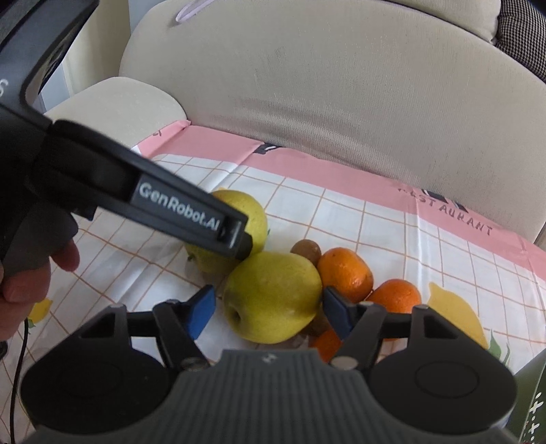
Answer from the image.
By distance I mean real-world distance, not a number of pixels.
Between the spot at pixel (326, 127) and the spot at pixel (465, 133), the distance is 22.8 cm.
The spot at pixel (256, 135) and the spot at pixel (164, 132) sit about 17.3 cm from each other.
The spot at pixel (164, 132) has a depth from the camera of 42.1 cm.
By my estimate, the spot at pixel (256, 135) is 41.8 cm from the camera.
The distance between the lens and the spot at pixel (347, 146) is 37.1 cm.
